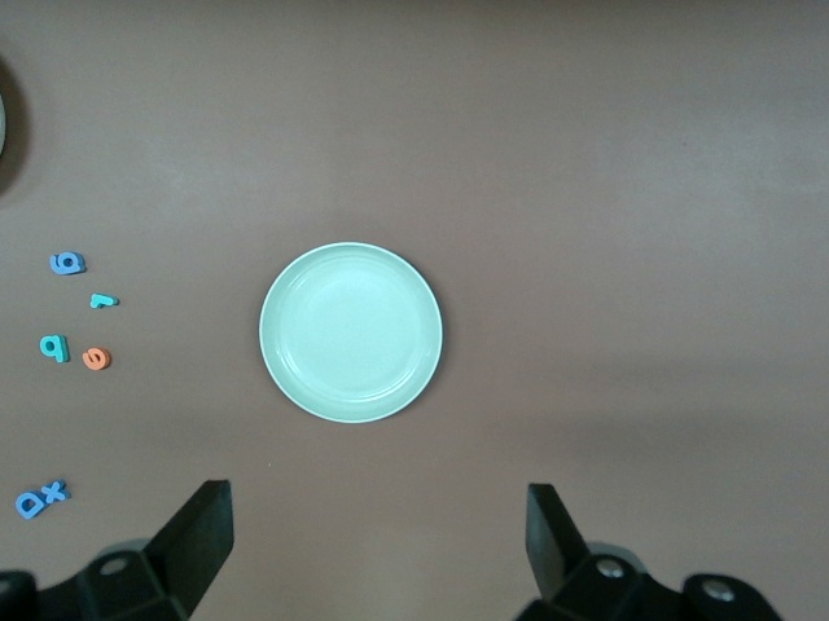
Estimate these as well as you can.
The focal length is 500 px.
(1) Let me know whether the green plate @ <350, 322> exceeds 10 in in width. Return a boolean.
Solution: False
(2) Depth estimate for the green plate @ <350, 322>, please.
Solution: 22.2 in.
